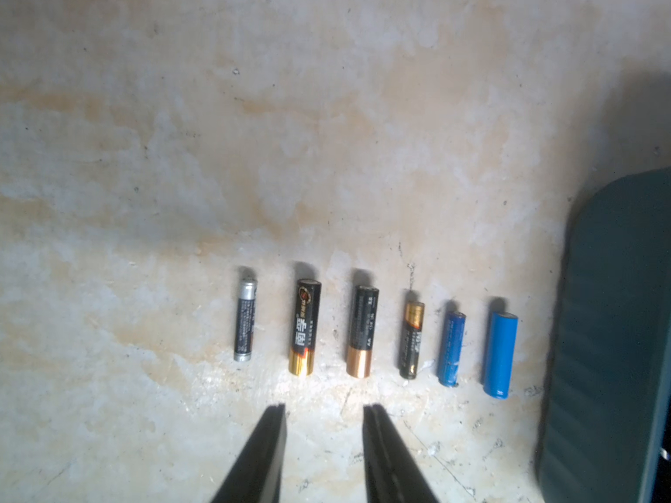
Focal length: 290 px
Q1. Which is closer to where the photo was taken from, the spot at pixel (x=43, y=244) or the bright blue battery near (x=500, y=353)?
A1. the spot at pixel (x=43, y=244)

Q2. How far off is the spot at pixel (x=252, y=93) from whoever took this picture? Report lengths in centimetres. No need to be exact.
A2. 15 centimetres

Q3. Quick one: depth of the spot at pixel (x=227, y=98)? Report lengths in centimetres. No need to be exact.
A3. 15 centimetres

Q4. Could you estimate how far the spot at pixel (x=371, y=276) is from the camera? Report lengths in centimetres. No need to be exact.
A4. 17 centimetres

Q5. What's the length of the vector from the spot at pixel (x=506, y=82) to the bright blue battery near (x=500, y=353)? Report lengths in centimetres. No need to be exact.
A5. 15 centimetres

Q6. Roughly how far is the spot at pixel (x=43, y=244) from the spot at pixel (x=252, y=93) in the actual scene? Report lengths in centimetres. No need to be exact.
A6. 13 centimetres

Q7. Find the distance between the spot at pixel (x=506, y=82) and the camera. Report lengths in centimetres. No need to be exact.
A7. 17 centimetres

